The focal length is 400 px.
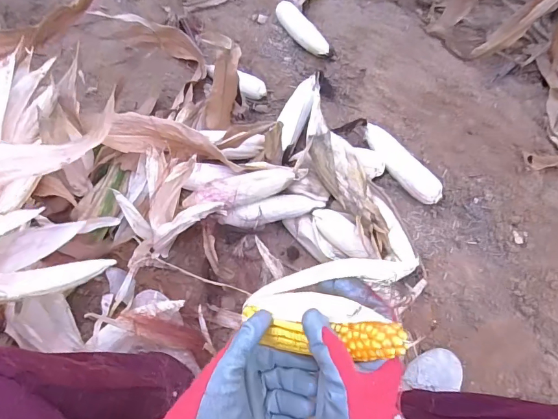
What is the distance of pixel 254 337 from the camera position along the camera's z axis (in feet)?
1.158

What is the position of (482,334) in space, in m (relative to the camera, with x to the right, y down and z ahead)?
(0.359, 0.220, 0.711)

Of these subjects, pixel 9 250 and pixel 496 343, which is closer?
pixel 9 250

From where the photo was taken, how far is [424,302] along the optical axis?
0.760m

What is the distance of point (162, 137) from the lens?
2.621 ft

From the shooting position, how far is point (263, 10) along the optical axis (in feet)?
3.689

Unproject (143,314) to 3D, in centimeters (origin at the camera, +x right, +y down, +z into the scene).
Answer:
(-21.9, 16.9, 64.0)

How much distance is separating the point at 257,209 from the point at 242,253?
91 millimetres

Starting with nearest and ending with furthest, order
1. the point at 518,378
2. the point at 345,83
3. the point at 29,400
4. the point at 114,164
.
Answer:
the point at 29,400 < the point at 518,378 < the point at 114,164 < the point at 345,83

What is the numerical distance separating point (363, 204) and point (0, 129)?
0.634 metres

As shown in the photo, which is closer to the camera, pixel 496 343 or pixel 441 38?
pixel 496 343

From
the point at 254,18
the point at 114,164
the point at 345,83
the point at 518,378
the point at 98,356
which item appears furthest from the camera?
the point at 254,18

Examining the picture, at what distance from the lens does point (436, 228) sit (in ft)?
2.572

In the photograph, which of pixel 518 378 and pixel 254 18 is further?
pixel 254 18

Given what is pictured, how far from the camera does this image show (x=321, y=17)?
103.7cm

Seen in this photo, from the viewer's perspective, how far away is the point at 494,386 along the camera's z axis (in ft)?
2.245

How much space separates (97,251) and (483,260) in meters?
0.727

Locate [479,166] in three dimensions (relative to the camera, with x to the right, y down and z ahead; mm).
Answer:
(389, -84, 782)

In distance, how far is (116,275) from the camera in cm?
79.0

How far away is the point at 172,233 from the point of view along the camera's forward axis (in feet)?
2.460

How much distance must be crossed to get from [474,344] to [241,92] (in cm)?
71.2

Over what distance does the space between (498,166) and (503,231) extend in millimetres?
125

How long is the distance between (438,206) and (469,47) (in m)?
0.467
